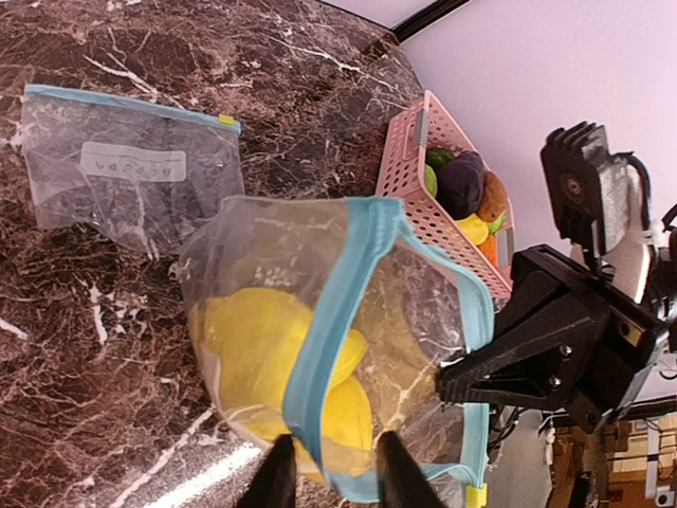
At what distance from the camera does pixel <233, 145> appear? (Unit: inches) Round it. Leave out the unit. 13
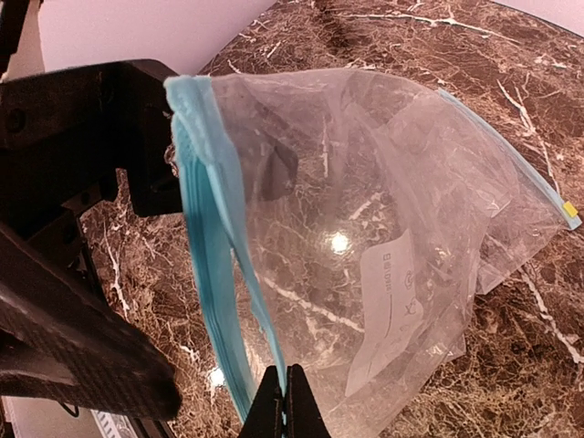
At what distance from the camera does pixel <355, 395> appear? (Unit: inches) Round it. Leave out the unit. 9
